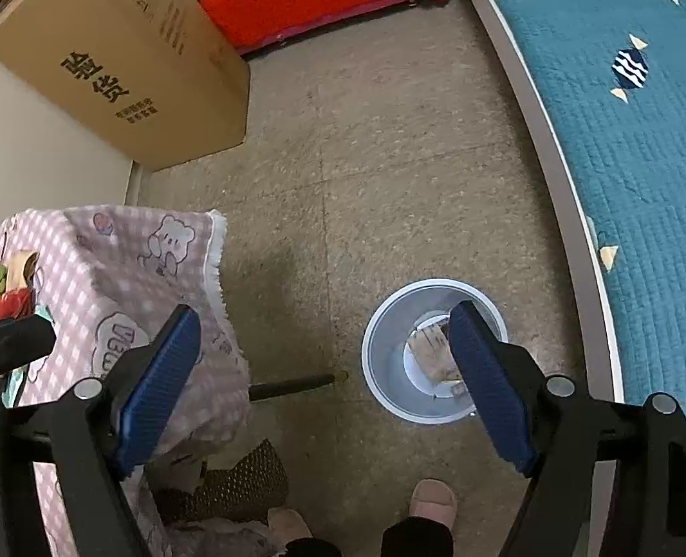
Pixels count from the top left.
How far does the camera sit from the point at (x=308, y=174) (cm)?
111.2 centimetres.
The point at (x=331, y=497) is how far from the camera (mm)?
879 millimetres.
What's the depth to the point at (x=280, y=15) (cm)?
108.6 centimetres.
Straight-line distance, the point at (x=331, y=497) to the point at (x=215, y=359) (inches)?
24.6 inches.
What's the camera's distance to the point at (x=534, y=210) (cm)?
87.9 centimetres.
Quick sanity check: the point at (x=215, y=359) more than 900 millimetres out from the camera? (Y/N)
N.
